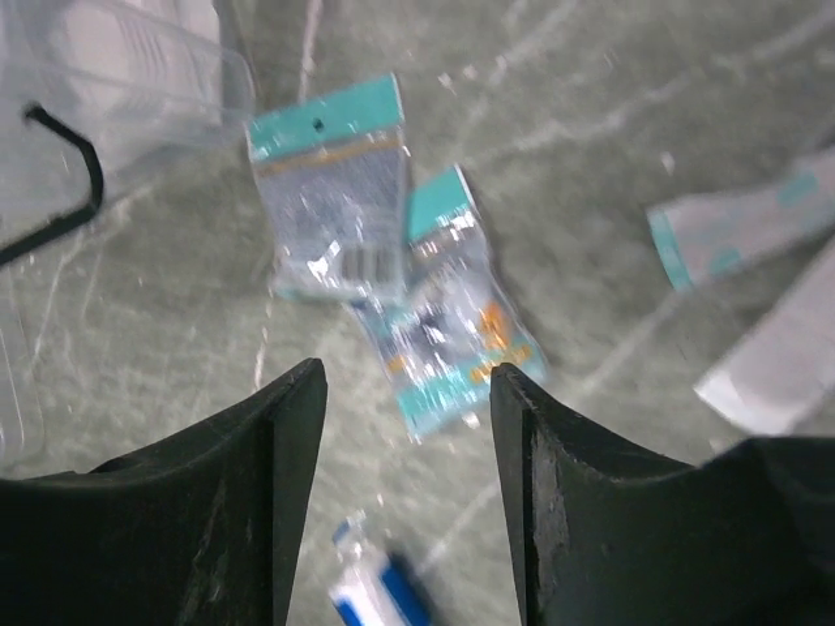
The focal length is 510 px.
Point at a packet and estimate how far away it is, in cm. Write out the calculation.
Location: (329, 155)
Edge pixels: (322, 97), (342, 299)
Apparent size = √((342 − 322)² + (299 − 97)²) = 203 px
Real size ≈ 9.4 cm
Distance = focal length × real size ÷ apparent size = 510 × 9.4 ÷ 203 = 23.6 cm
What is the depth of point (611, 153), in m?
0.191
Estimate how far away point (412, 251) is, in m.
0.224
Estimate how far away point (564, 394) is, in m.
0.213
